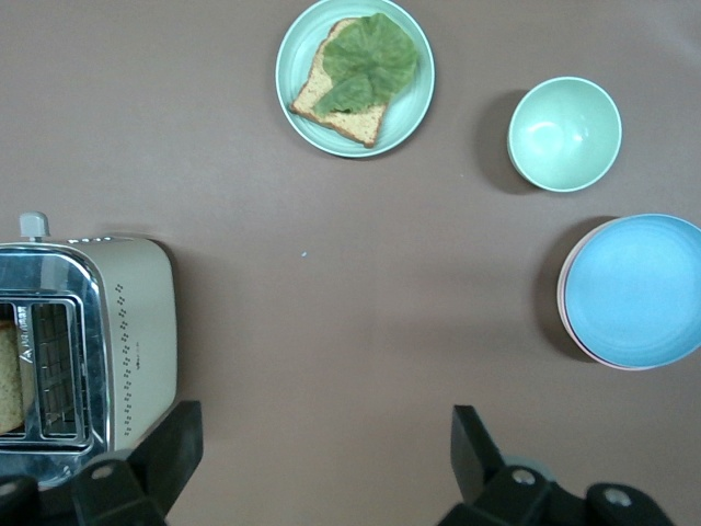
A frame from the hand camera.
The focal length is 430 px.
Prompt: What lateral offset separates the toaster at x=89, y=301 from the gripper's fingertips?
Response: Left 247 millimeters.

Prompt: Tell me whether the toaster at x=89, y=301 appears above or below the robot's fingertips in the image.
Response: Above.

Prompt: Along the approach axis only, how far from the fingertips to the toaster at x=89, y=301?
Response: 246 millimeters.

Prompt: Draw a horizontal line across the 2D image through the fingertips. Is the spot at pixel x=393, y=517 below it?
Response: Yes.

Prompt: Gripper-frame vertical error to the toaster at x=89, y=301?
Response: Up 7 millimeters.

